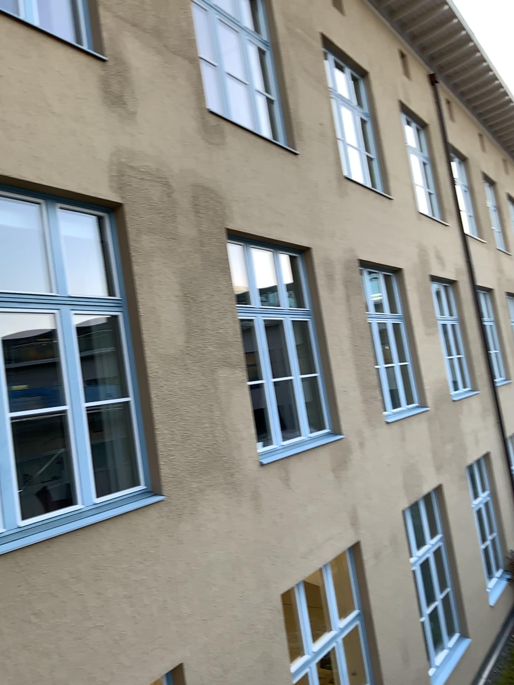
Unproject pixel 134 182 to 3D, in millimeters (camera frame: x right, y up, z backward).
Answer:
(-1052, 1321, -4914)

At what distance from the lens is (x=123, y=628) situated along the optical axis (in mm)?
4094

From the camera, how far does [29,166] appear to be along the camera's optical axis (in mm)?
4145

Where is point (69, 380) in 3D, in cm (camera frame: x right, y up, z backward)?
(-139, -34, -425)

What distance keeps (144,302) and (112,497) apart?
1.61 metres

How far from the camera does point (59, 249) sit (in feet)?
14.4

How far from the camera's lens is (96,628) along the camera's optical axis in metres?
3.92

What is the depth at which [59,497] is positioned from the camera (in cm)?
404

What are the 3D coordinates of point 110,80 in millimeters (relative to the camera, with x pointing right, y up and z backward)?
(-1249, 2181, -4875)

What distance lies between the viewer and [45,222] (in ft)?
14.2

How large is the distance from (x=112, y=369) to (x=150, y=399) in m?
0.40

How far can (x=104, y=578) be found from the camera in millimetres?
4055

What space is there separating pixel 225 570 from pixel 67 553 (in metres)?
1.60

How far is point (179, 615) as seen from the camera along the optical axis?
14.8 ft

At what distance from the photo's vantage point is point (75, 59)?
465 centimetres
